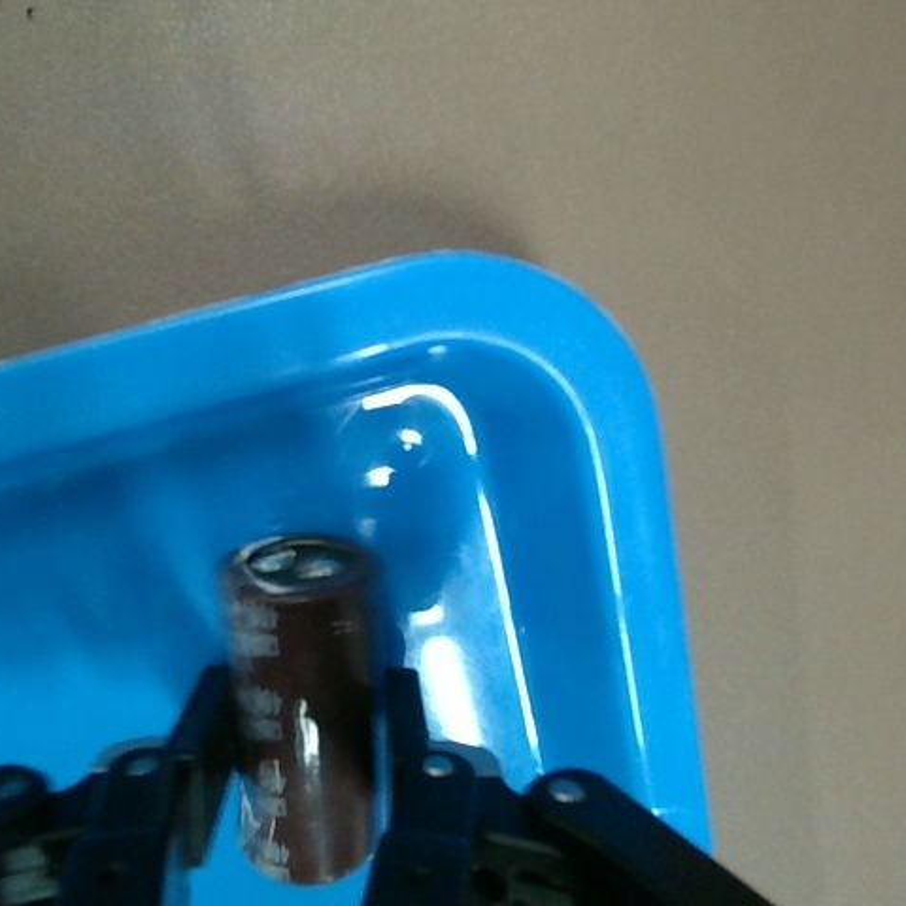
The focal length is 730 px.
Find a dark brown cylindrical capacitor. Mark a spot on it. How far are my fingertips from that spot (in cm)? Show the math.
Where the fingertips would meet: at (309, 737), depth ~ 16.4 cm
Dark brown cylindrical capacitor: at (297, 589), depth ~ 13.1 cm
Forward = object depth - fingertip depth = 13.1 - 16.4 = -3.3 cm
Right of the fingertips ~ 0.0 cm
Down from the fingertips ~ -3.9 cm
Distance = sqrt(forward**2 + right**2 + down**2) = sqrt((-3.3)**2 + 0.0**2 + (-3.9)**2) = 5.1 cm
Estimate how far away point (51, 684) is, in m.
0.15
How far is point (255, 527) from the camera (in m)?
0.14
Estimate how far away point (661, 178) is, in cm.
13.9
